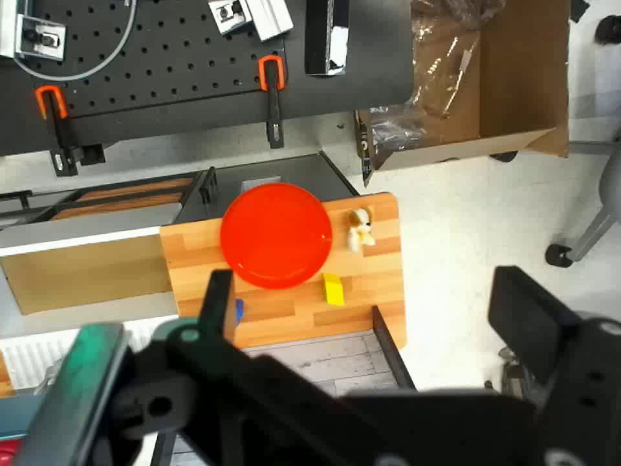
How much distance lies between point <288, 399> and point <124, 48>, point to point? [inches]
About 23.0 inches
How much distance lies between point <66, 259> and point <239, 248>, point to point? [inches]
About 14.1 inches
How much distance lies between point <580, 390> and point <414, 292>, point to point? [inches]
About 55.5 inches
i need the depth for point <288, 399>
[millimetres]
About 84 millimetres
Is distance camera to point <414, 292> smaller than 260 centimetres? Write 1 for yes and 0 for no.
1
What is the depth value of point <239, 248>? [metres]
About 0.778 metres
